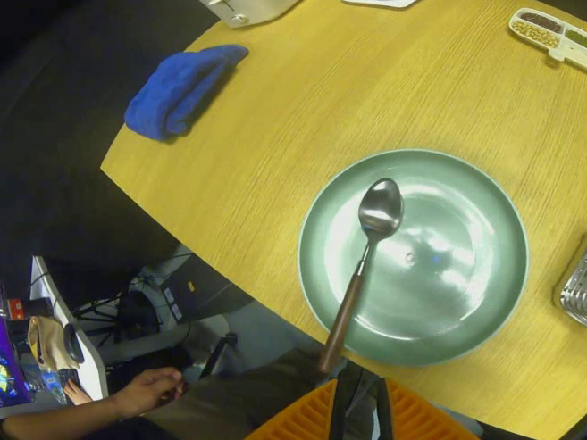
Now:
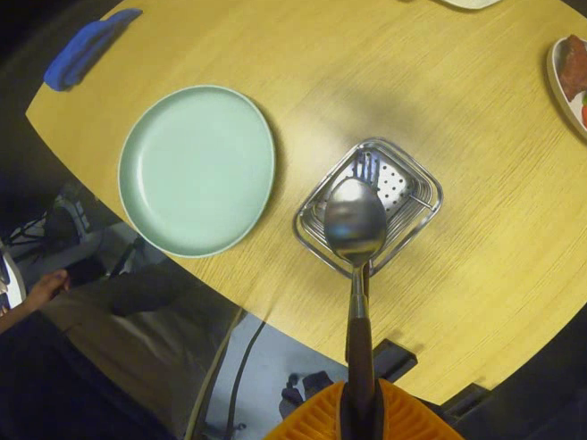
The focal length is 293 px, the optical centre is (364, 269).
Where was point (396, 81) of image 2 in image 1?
[585, 155]
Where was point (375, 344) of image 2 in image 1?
[583, 416]
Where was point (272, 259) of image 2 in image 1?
[501, 350]
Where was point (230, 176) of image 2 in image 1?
[459, 260]
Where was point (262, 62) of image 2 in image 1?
[457, 130]
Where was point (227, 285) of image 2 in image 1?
[440, 385]
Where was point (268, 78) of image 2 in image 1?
[473, 149]
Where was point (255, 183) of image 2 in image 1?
[494, 267]
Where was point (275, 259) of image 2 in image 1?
[504, 349]
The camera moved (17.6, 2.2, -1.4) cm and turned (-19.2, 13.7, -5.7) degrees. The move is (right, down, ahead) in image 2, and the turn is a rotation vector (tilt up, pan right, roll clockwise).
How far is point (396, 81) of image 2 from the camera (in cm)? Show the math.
Same point in image 1: (585, 155)
Lens distortion: too large to triangulate
Depth by eye ≈ 24.4 cm
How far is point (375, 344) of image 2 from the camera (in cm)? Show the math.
Same point in image 1: (583, 416)
Lens distortion: too large to triangulate
Depth by eye ≈ 38.3 cm
